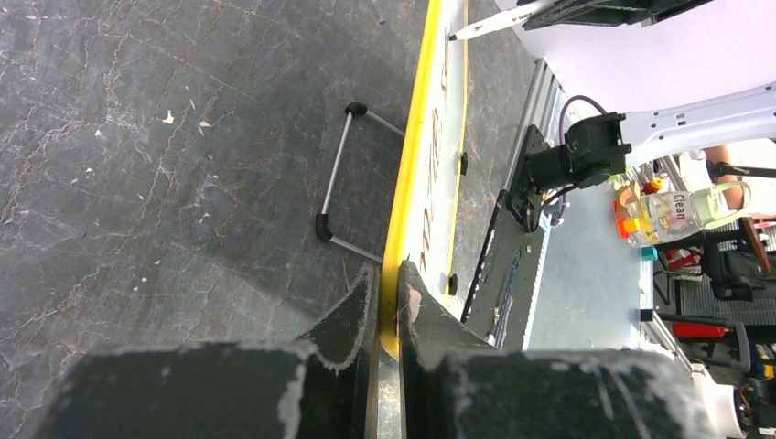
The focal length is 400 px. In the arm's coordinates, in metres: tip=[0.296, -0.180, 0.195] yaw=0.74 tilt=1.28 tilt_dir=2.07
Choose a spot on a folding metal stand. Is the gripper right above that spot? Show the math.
Folding metal stand: pixel (357, 109)
Going straight down, the gripper lands at: (228, 308)
Offset right in the image ≈ 0.104 m
Offset up in the image ≈ 0.209 m
Image right, in the arm's axes = (cos(yaw), sin(yaw)) = (cos(0.74), sin(0.74)) = (0.738, 0.674)
Image up, in the arm's axes = (-sin(yaw), cos(yaw)) = (-0.674, 0.738)
Move = offset right × image right + offset up × image up = 0.104 × (0.738, 0.674) + 0.209 × (-0.674, 0.738) = (-0.064, 0.224) m
Goal = tip + move = (0.296, -0.180) + (-0.064, 0.224) = (0.232, 0.044) m
Distance to move = √((-0.064)² + 0.224²) = 0.233 m
Lined up (within 0.02 m)? 0.233 ≥ 0.02, so no
